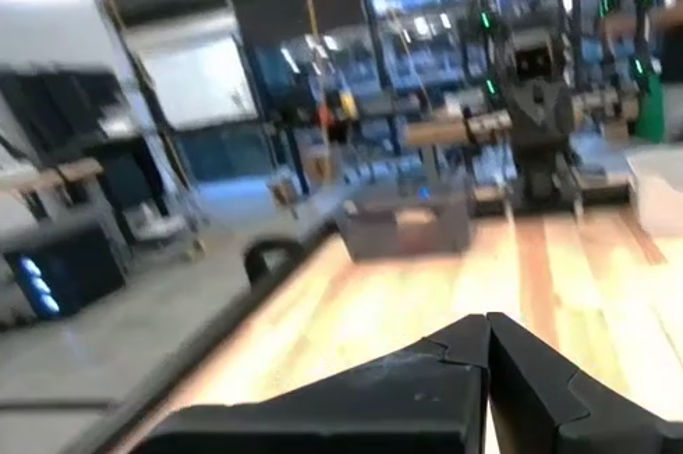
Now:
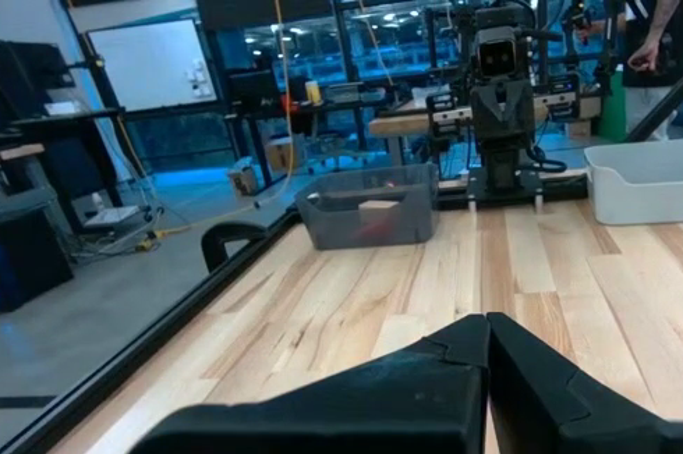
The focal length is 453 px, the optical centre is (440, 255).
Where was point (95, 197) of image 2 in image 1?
[146, 210]
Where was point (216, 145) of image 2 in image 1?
[256, 156]
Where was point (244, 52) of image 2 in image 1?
[283, 68]
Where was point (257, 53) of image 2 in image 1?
[294, 67]
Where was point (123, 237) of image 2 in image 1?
[171, 247]
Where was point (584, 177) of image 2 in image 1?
[627, 184]
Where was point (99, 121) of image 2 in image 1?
[149, 139]
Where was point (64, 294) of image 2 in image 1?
[118, 302]
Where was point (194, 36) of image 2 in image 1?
[236, 54]
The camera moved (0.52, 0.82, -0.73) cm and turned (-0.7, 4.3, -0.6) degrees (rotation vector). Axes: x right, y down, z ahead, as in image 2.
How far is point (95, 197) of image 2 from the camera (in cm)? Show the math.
Same point in image 1: (146, 210)
Lens distortion: small
Without the rotation = (146, 210) rotated by (0.7, -4.3, 0.6) degrees = (95, 198)
Disparity in y = 198 - 197 = 1 px, too small to triangulate
Estimated depth ~ 379.8 cm
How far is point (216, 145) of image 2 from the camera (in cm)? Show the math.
Same point in image 1: (256, 156)
Lens distortion: small
Without the rotation = (256, 156) rotated by (0.7, -4.3, 0.6) degrees = (216, 144)
Disparity in y = 144 - 145 = -1 px, too small to triangulate
Estimated depth ~ 449.8 cm
